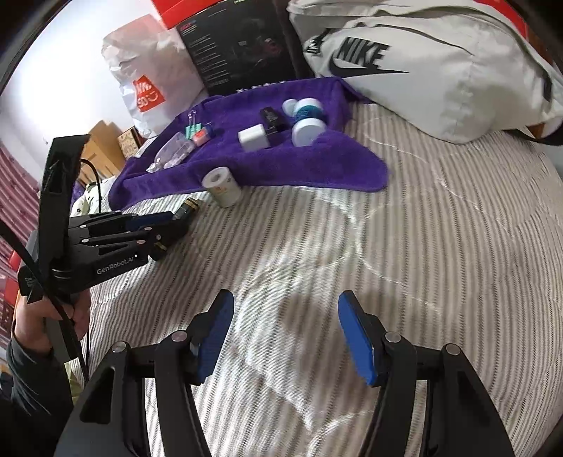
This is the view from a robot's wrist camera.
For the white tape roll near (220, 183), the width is 2.6 cm.
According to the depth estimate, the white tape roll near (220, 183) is 18.9 cm from the camera.
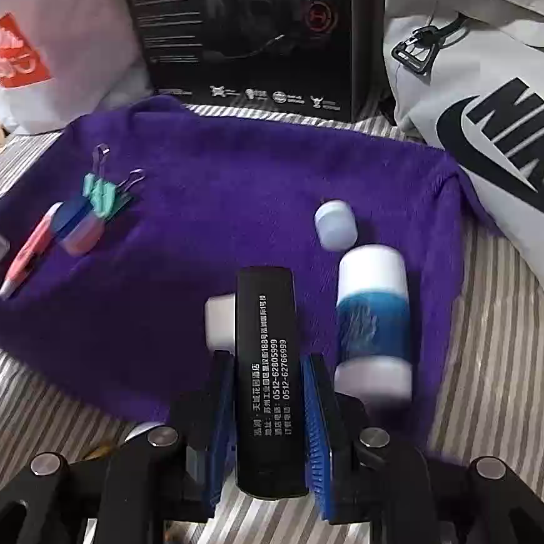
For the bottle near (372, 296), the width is 3.3 cm.
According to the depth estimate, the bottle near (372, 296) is 17.3 cm from the camera.
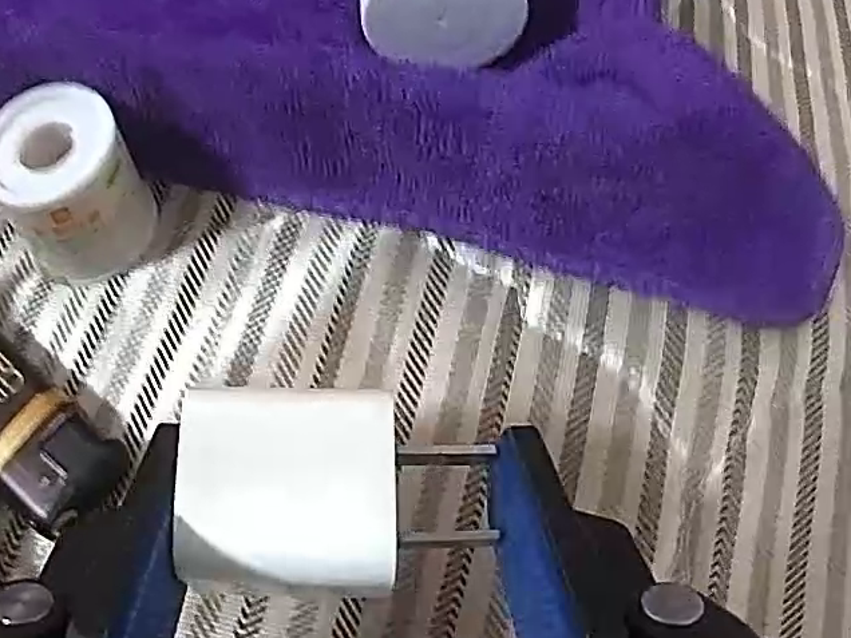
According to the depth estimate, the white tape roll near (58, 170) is 14.4 cm from the camera.
